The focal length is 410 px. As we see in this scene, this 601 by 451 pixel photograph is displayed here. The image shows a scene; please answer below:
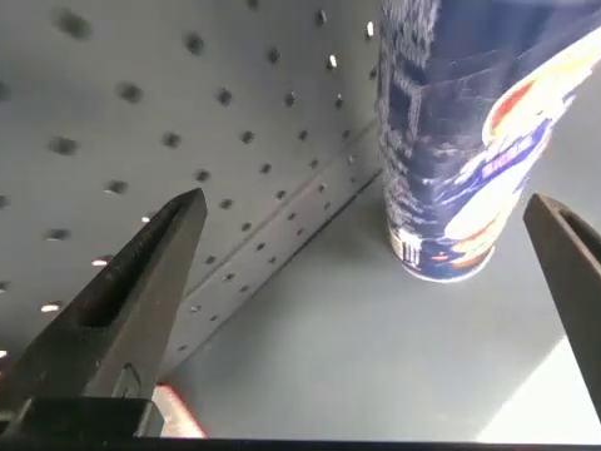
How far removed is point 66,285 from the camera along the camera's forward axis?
0.545 feet

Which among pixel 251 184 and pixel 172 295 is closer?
pixel 172 295

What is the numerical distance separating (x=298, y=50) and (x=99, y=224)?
104 millimetres

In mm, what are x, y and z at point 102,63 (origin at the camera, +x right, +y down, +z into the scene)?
(-57, -47, 122)

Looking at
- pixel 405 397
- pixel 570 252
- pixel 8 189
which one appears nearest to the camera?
pixel 570 252

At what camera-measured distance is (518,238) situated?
250 millimetres

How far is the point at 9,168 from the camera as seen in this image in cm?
12.3

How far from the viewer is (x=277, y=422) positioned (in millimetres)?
236

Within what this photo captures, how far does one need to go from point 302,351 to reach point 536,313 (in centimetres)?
14.1

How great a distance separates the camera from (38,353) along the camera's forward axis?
7.3cm

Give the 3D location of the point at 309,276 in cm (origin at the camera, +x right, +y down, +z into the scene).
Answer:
(0.7, 3.3, 26.9)

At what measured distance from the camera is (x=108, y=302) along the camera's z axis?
8.6cm

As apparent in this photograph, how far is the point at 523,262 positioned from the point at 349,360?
123 millimetres

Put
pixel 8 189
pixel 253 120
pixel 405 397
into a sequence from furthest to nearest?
1. pixel 405 397
2. pixel 253 120
3. pixel 8 189

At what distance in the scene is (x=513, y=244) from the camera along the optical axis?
0.25 metres

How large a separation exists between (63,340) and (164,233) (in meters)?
0.04

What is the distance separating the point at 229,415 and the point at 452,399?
0.13m

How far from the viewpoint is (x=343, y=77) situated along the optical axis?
0.658 feet

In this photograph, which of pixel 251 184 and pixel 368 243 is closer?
pixel 251 184

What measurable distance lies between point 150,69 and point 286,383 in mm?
185

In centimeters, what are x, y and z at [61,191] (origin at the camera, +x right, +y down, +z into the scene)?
(-7.7, -1.1, 13.9)

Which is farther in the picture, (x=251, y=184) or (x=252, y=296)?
(x=252, y=296)

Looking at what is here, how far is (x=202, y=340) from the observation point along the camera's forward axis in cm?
26.3
